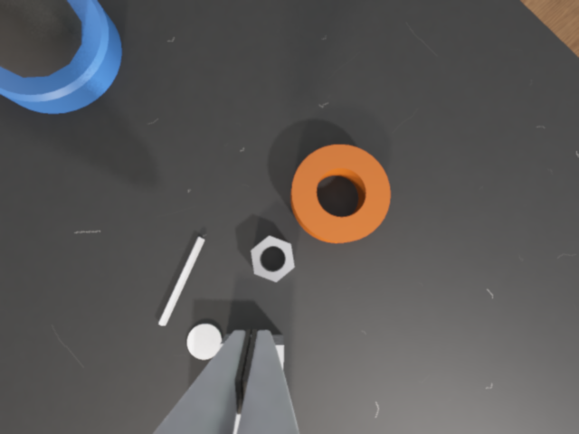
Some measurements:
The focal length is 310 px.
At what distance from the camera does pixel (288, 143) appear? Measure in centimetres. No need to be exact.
22
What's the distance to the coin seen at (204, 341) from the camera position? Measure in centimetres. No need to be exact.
20
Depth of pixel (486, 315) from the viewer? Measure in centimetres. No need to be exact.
21
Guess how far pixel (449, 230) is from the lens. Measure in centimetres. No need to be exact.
22
